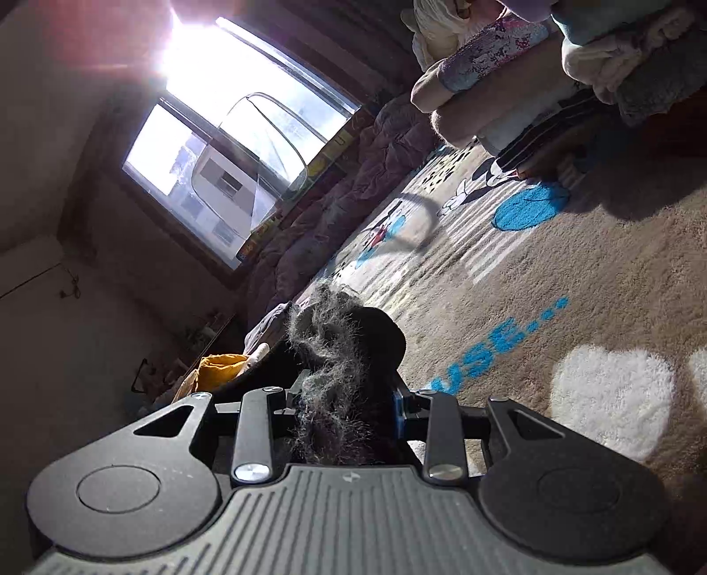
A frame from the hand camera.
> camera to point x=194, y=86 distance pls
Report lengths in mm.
Approximately 1649 mm.
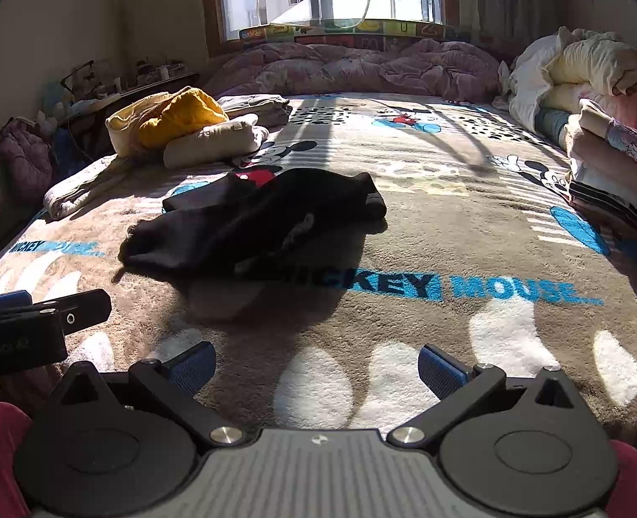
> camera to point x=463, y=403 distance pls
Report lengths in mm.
Approximately 65 mm.
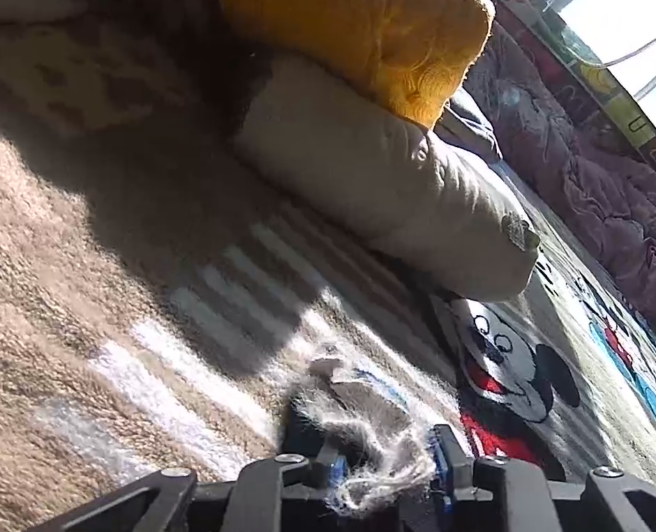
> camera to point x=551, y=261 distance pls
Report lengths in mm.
Approximately 704 mm.
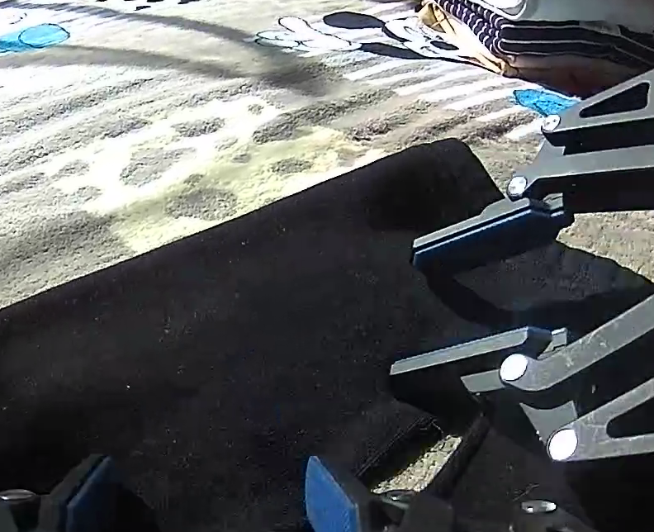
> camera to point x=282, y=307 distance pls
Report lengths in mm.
Approximately 193 mm.
